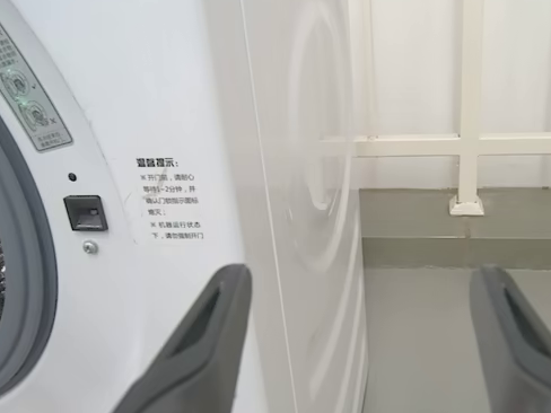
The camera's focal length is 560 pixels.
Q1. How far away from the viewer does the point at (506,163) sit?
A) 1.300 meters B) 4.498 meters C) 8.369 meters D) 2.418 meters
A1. A

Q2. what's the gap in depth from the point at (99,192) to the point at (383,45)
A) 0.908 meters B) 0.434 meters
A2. A

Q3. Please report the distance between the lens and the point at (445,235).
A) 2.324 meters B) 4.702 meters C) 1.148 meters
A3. C

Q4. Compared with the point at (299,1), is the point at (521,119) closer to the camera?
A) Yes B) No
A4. B

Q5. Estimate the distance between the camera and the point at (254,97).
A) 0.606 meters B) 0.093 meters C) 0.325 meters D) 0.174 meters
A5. C

